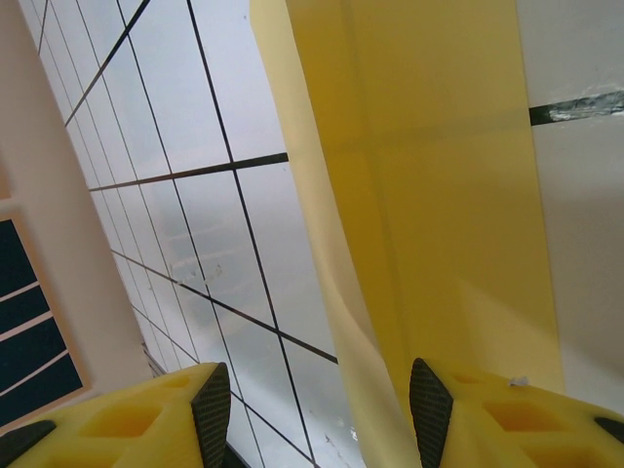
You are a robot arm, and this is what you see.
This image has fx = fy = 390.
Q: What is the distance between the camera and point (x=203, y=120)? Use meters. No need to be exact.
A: 0.21 meters
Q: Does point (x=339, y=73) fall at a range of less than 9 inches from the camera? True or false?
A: true
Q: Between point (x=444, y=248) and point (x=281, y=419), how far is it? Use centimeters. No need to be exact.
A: 22 centimeters
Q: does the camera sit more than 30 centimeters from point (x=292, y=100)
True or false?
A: false
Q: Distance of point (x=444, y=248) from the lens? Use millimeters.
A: 116 millimeters
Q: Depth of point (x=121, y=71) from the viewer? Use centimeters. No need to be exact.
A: 29 centimeters
